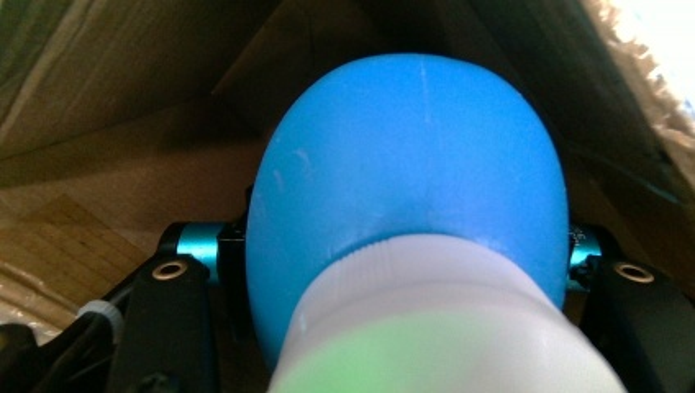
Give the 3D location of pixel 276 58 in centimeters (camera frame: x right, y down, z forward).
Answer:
(-3.8, -7.4, 18.9)

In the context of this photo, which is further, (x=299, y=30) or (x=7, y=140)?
(x=299, y=30)

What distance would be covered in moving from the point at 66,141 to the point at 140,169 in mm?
20

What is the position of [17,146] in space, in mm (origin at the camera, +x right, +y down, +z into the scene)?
(-67, -10, 72)

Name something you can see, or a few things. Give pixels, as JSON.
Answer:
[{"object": "blue bottle", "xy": [410, 172]}]

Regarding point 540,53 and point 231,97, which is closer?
point 540,53

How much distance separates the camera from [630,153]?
66 mm

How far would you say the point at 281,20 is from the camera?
0.183 metres

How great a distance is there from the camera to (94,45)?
0.070 metres

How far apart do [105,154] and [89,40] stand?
0.126ft

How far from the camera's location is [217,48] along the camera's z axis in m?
0.140

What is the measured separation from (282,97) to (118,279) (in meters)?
0.146

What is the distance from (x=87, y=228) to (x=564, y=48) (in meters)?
0.105

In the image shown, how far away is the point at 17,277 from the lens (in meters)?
0.064

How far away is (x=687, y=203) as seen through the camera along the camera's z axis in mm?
61

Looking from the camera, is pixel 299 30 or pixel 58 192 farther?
pixel 299 30

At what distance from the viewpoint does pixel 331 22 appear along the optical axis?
18.4 cm

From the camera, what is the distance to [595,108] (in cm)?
6.6
